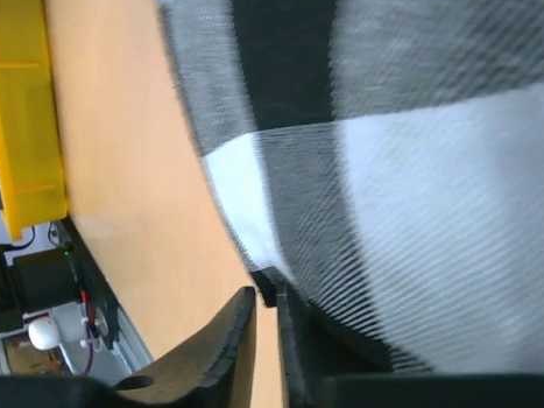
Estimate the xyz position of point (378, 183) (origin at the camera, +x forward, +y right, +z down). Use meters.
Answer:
(0.080, 0.018, -0.003)

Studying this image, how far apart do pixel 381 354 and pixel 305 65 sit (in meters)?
0.058

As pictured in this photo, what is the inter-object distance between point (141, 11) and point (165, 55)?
0.116 feet

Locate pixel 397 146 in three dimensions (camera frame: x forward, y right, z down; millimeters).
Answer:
(75, 20, -9)

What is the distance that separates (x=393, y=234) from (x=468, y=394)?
49 millimetres

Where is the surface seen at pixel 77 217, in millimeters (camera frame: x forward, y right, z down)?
(497, -208, 15)

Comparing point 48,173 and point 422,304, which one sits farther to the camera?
point 48,173

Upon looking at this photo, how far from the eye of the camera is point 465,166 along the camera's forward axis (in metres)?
0.066

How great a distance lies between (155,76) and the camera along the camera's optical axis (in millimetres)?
253

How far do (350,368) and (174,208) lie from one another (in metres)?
0.207

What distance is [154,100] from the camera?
26.2 cm

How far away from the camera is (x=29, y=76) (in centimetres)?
42.6

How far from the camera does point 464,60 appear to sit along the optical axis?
6.2 centimetres

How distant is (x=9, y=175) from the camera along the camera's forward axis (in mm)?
448

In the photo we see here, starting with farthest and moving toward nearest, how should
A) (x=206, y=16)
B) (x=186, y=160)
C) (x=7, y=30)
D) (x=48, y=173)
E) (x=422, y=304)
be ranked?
1. (x=48, y=173)
2. (x=7, y=30)
3. (x=186, y=160)
4. (x=206, y=16)
5. (x=422, y=304)

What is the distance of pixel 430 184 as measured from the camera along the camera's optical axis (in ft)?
0.233

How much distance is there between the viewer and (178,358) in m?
0.085

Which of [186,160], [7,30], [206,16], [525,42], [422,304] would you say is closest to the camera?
[525,42]

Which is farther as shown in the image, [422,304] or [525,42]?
[422,304]

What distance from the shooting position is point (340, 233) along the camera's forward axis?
91 millimetres

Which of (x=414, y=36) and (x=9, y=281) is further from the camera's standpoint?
(x=9, y=281)

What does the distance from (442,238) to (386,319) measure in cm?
2.3

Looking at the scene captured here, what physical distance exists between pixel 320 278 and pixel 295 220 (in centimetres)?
1.4
